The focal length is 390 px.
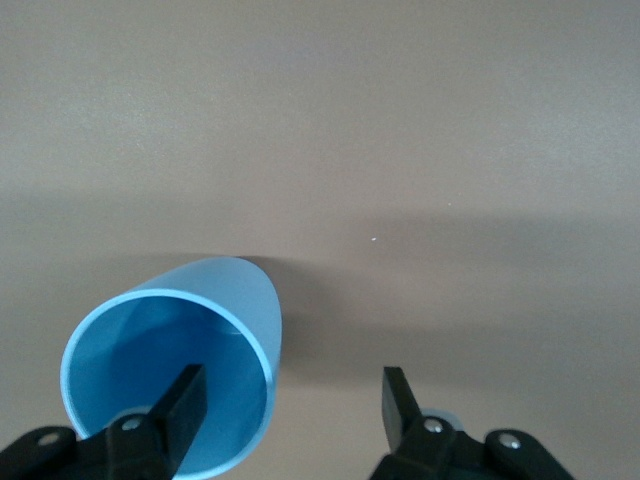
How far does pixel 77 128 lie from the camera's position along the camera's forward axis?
22.8 centimetres

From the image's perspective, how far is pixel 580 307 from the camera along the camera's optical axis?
23.8 cm

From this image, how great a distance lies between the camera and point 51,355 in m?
0.257

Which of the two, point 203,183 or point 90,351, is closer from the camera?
point 90,351

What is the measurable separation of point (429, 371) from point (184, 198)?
0.189 meters

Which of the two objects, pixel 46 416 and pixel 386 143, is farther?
pixel 46 416

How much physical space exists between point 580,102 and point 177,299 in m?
0.260

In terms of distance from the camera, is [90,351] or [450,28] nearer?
[90,351]

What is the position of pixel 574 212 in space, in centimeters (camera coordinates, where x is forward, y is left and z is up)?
(22.8, -15.0, 1.7)

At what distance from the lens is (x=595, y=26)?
0.209m

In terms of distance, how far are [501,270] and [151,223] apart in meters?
0.217

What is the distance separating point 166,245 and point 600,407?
298mm

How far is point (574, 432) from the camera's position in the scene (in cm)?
25.4

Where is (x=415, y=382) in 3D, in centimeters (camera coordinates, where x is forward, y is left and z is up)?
(25.1, -6.1, -9.2)

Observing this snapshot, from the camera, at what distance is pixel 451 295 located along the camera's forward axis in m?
0.240

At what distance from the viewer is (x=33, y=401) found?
0.264m

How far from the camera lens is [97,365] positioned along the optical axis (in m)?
0.156

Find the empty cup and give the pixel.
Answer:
(176, 371)
